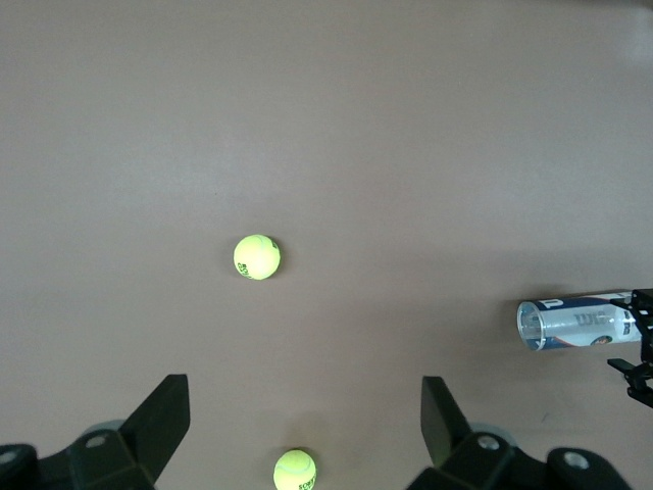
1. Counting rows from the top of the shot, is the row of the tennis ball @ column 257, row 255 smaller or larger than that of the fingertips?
smaller
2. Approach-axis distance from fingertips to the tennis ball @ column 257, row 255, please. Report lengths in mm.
412
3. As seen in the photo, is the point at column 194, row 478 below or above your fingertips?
below
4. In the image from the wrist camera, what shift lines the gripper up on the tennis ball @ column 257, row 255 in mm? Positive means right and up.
-95, 17
